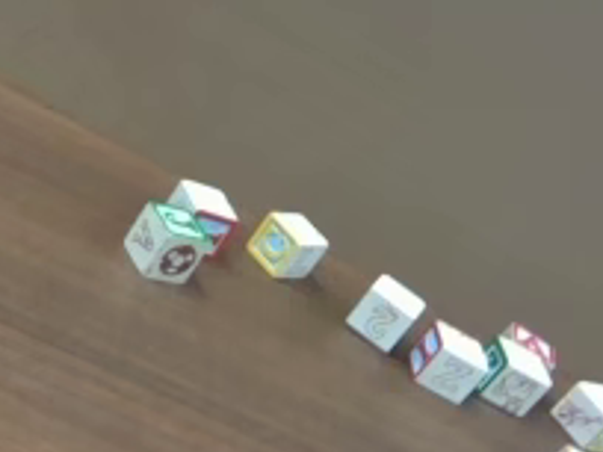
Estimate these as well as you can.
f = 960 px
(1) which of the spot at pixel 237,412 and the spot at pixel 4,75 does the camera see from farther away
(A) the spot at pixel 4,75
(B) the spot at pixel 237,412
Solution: A
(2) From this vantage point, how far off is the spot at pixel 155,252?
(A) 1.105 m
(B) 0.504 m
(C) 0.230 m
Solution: B
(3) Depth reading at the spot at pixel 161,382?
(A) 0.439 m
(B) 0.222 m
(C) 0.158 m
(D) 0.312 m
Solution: A
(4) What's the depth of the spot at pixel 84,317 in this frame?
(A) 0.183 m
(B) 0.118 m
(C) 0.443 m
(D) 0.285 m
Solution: C
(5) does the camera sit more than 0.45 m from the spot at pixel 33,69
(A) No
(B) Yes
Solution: B
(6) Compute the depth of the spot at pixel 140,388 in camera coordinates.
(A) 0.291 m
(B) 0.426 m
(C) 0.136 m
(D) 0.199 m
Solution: B
